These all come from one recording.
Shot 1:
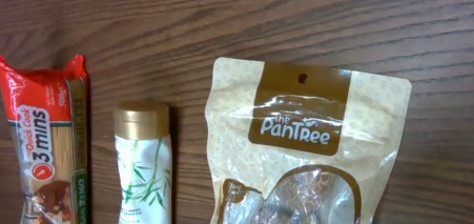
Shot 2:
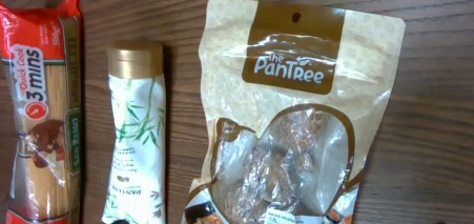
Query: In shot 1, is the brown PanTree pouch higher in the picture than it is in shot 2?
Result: no
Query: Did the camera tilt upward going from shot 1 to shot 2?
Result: no
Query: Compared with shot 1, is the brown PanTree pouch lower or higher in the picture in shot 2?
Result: higher
